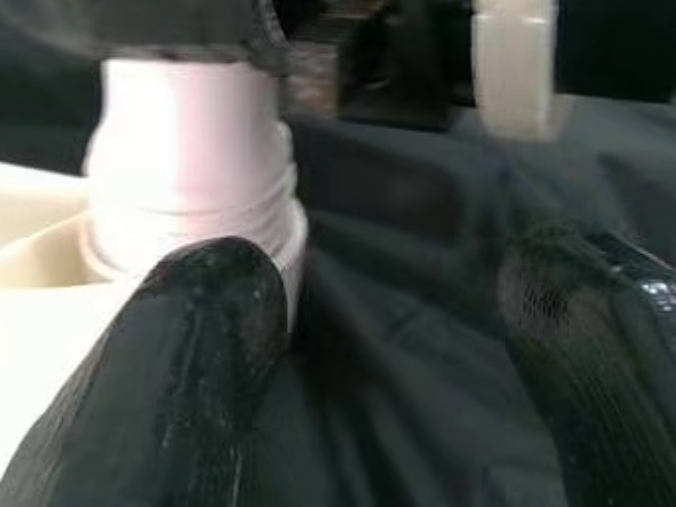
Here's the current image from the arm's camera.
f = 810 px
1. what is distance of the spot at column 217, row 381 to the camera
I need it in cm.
~7.1 cm
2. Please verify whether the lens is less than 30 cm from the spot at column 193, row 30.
yep
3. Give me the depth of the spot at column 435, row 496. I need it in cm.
~20.1 cm
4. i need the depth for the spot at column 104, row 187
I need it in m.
~0.169 m
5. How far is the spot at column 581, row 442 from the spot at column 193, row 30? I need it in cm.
~7.8 cm
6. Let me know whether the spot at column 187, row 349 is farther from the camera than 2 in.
yep
